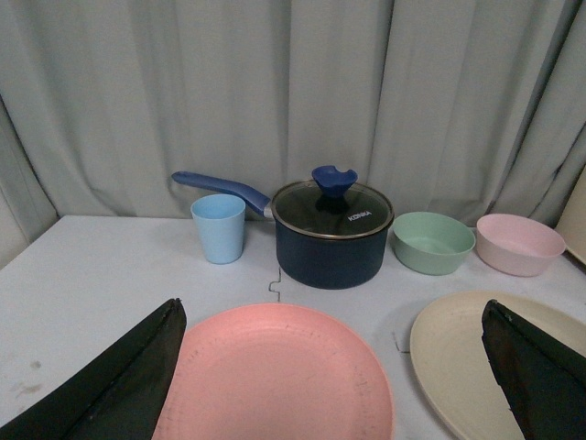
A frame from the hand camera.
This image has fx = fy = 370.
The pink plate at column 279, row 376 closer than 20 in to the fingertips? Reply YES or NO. YES
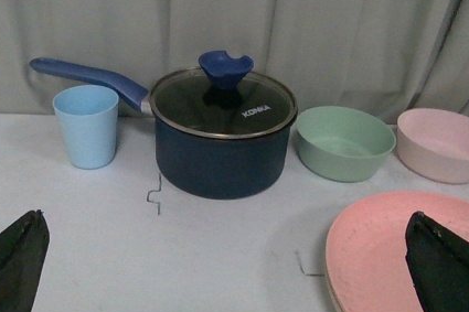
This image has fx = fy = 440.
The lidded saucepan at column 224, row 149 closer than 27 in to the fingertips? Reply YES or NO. YES
